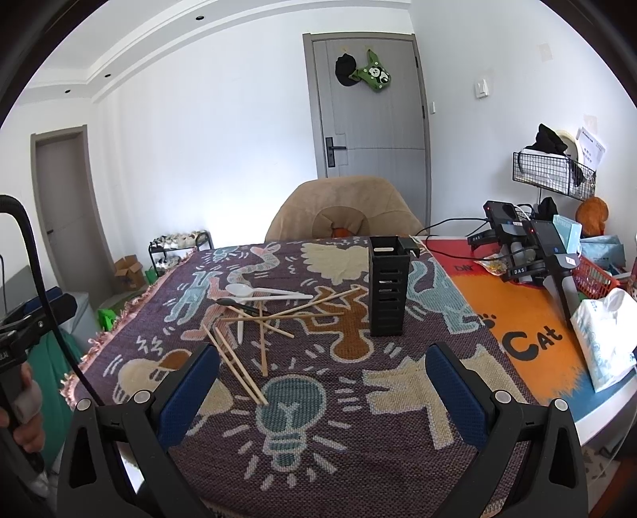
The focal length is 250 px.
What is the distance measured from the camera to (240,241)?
6.728 feet

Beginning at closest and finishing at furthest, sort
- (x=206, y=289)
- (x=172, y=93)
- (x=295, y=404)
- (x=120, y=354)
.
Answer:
(x=295, y=404)
(x=120, y=354)
(x=206, y=289)
(x=172, y=93)

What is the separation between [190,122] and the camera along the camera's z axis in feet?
5.093

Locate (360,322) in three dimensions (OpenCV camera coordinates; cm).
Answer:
(5.9, 7.3, 36.8)

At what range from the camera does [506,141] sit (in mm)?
680

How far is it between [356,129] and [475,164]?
942 millimetres

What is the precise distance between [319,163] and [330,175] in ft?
0.419

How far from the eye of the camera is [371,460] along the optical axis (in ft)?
0.578

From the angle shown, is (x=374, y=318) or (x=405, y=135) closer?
(x=374, y=318)

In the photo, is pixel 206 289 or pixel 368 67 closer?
pixel 206 289

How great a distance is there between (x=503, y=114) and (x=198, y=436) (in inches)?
50.69

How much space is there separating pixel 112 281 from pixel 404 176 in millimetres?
3199

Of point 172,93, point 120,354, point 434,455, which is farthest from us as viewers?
point 172,93

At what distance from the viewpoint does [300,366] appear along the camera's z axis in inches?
11.76

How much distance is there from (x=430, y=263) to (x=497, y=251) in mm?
234

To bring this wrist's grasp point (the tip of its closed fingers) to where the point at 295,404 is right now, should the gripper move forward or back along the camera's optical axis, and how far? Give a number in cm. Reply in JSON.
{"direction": "forward", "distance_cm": 11.5}

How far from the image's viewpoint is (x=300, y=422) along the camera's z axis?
0.224 metres

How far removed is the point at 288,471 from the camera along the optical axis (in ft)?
0.564

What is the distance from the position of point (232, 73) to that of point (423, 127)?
61.62 inches

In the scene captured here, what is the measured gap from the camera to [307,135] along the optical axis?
162.0cm

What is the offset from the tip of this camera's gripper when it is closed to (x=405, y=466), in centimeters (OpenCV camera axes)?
(7.5, 13.8, 3.4)

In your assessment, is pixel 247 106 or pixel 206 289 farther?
pixel 247 106

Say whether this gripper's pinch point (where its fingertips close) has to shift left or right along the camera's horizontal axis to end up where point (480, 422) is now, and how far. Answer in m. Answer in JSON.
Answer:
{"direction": "right", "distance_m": 0.050}

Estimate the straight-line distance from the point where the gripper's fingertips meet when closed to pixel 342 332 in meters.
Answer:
0.226

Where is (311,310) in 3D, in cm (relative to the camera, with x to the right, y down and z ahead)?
(-1.8, 6.0, 40.7)

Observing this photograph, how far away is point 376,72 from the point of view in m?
1.269

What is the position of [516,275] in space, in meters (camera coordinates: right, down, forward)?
(0.364, 0.002, 0.355)
